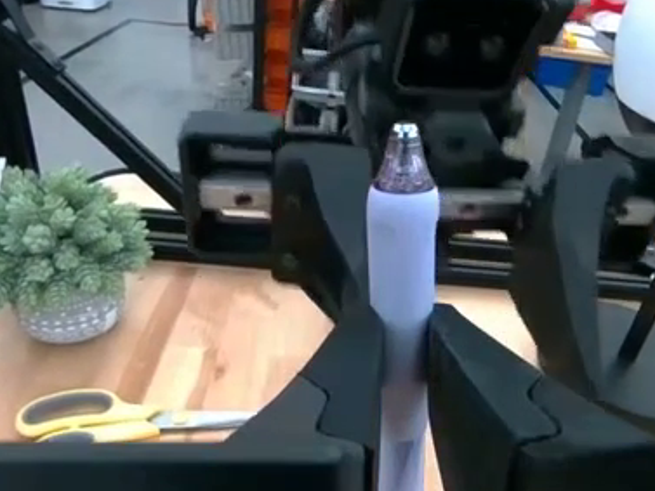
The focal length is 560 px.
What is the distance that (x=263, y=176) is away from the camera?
198mm

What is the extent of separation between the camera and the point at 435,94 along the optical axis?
0.644 feet

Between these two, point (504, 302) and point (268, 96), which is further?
point (268, 96)

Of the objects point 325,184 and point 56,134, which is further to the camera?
point 56,134

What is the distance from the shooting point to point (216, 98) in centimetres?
300.9

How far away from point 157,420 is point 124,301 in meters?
0.158

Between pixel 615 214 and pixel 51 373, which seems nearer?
pixel 615 214

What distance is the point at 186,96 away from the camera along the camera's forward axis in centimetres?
332.3

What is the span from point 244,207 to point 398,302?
0.114 m

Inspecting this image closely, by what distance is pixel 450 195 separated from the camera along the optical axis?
0.201 metres

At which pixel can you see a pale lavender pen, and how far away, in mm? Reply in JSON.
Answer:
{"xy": [402, 281], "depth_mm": 95}

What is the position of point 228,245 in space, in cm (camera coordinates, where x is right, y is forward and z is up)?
(-3.7, 21.3, 0.0)

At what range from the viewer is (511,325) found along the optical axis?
56.5 cm

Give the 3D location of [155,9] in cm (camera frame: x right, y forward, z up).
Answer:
(-145.5, 472.3, 200.4)

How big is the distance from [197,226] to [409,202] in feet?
0.416

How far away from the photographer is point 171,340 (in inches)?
20.11

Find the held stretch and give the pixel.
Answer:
(396, 384)

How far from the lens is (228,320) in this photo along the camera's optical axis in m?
0.541
